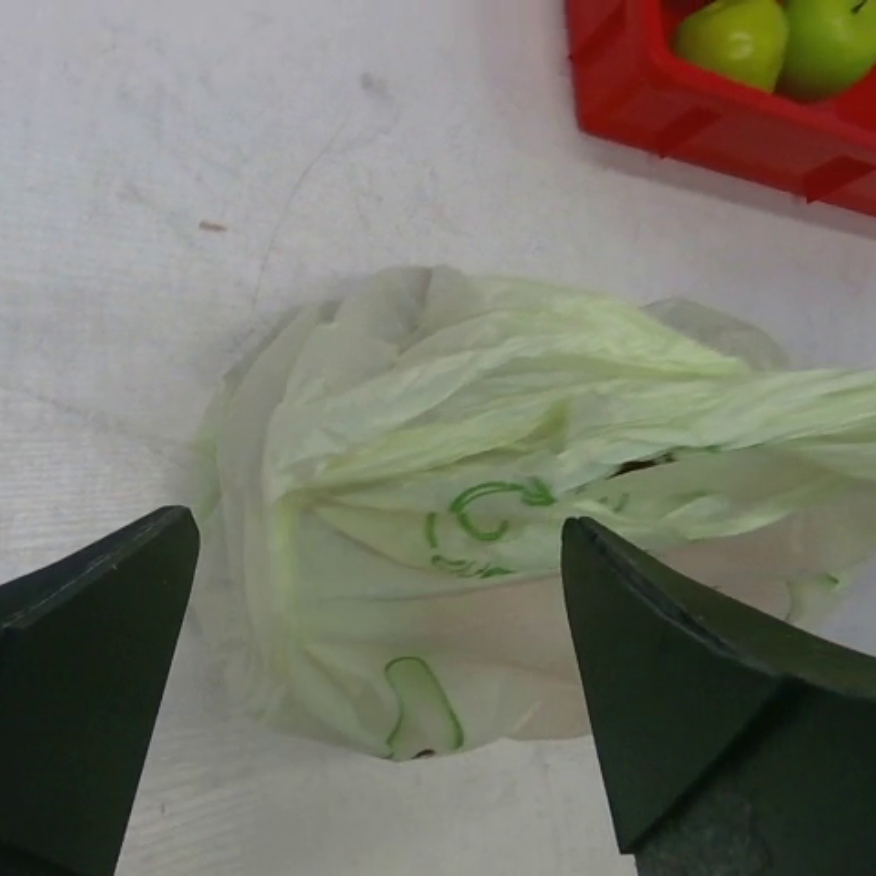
In the approach direction, what's the distance between the fingertips and the green apple at (734, 37)?
[A] 11.3 centimeters
[B] 70.1 centimeters
[C] 38.1 centimeters
[D] 20.8 centimeters
C
To grab the green apple at (734, 37), do I steer left or right?
[A] right
[B] left
A
